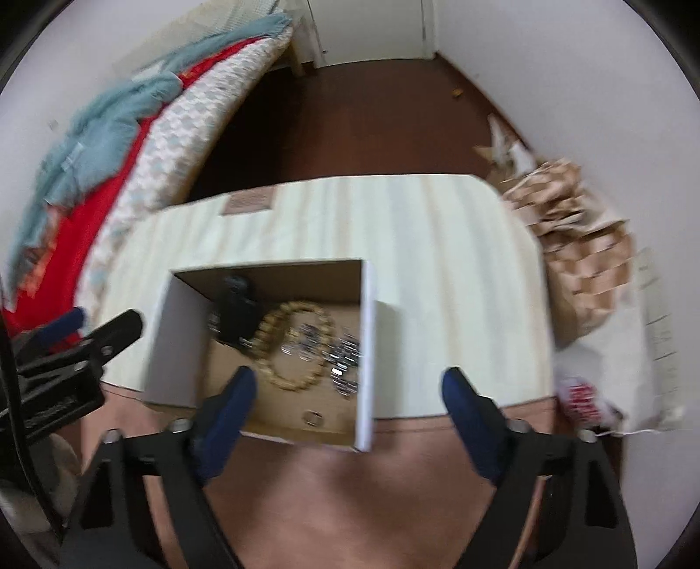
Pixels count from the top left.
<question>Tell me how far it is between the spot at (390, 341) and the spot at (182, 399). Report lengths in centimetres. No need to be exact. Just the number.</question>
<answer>20</answer>
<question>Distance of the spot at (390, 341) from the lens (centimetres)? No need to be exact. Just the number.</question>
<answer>22</answer>
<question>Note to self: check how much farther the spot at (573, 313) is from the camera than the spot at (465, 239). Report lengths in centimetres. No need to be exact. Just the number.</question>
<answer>15</answer>
